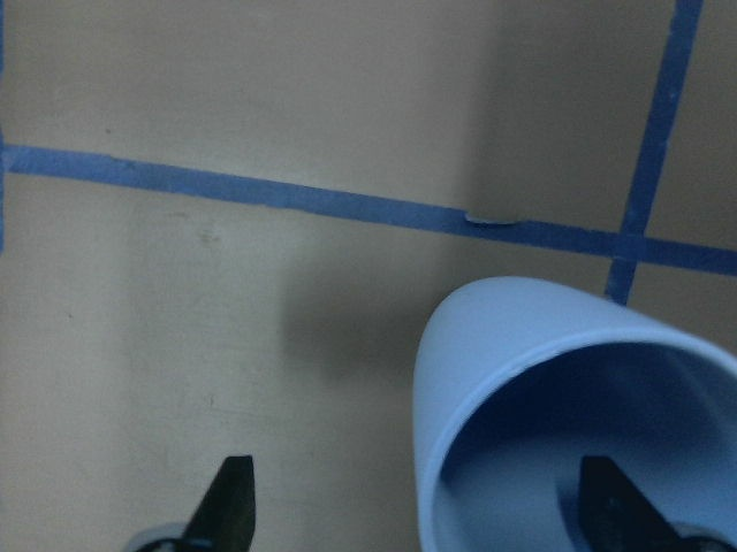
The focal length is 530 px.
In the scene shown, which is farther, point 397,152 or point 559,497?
point 397,152

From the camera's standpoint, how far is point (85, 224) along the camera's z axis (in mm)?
197

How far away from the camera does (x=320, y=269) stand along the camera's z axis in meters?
0.20

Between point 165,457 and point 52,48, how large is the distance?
15.9cm

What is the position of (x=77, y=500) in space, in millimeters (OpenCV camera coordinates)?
(-124, 95, 222)

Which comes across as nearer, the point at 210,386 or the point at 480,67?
the point at 480,67

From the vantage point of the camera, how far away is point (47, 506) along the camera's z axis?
0.729 feet

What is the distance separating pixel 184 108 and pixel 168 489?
6.03 inches

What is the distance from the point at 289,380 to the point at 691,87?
18.5cm

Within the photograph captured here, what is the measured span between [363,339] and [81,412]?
0.384 feet

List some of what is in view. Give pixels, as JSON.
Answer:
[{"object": "cup", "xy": [518, 381]}]

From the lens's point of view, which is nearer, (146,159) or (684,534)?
(684,534)

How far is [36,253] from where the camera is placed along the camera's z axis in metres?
0.20

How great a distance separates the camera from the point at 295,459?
0.22 meters

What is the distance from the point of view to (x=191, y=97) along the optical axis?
18.7 centimetres

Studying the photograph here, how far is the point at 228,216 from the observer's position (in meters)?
0.20

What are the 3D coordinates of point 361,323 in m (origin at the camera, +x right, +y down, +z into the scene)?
(-0.005, 0.019, 0.207)

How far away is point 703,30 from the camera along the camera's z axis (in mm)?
186
